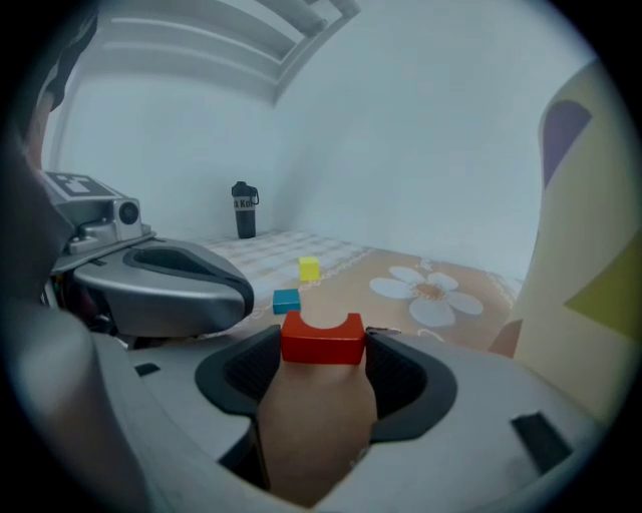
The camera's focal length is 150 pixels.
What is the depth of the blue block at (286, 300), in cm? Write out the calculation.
Real size ≈ 3.0 cm
Opposite edges: (272, 303), (299, 299)
Apparent size = sqrt((299 - 272)^2 + (303 - 299)^2) = 27 px
Depth = focal length * real size / apparent size = 150 * 3.0 / 27 = 16.7 cm
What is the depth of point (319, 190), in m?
0.535
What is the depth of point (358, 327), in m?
0.113
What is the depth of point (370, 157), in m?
0.397
